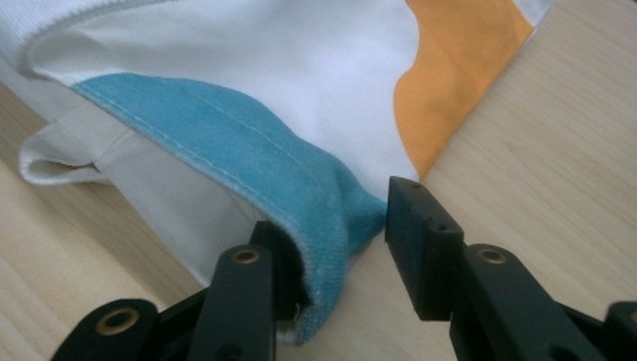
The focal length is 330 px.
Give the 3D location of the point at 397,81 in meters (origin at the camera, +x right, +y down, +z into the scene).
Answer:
(0.048, -0.059, 0.197)

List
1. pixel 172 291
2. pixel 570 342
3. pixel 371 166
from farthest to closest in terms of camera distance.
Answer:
1. pixel 371 166
2. pixel 172 291
3. pixel 570 342

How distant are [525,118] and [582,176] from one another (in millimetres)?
51

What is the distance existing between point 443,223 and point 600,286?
0.165 m

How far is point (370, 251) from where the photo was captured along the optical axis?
0.483 feet

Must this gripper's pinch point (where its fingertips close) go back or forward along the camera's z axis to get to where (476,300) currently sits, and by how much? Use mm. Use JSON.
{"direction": "back", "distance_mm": 52}

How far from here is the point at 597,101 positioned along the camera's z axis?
254mm

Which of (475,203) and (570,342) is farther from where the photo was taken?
(475,203)

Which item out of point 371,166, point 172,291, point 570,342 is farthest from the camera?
point 371,166

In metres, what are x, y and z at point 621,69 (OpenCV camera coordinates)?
(0.266, -0.097, 0.285)

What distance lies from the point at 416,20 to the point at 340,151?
0.404ft

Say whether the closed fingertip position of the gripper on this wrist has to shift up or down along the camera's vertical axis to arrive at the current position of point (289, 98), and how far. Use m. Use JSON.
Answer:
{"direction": "up", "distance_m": 0.050}

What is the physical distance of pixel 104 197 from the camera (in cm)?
11.3

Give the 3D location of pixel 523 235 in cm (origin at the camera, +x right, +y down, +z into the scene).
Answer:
(11.2, 3.0, 17.6)

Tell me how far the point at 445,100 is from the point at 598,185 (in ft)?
0.386

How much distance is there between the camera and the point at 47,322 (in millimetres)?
109

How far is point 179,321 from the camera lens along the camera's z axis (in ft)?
0.204

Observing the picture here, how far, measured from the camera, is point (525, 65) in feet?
0.826

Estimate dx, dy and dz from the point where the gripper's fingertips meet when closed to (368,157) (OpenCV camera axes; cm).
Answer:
(1.7, -1.8, 5.6)

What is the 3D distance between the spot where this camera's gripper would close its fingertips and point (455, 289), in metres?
0.050

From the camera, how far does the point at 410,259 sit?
0.262 feet

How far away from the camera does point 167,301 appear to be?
4.10 inches

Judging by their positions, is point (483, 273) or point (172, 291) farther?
point (172, 291)

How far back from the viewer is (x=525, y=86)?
0.239 metres

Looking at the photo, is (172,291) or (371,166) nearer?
(172,291)

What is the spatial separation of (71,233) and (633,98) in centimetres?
39.2
